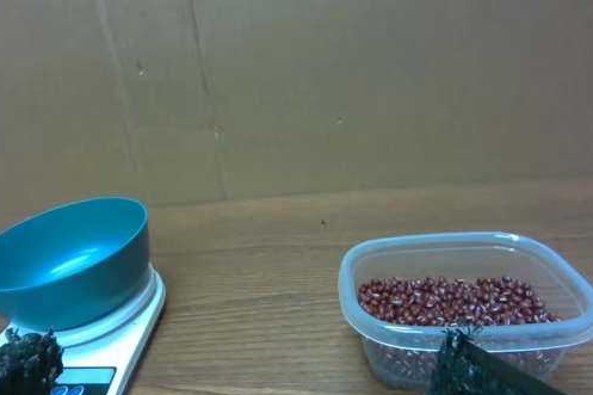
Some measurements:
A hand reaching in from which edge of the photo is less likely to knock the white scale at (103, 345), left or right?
Right.
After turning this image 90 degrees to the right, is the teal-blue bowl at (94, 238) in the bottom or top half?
Top.
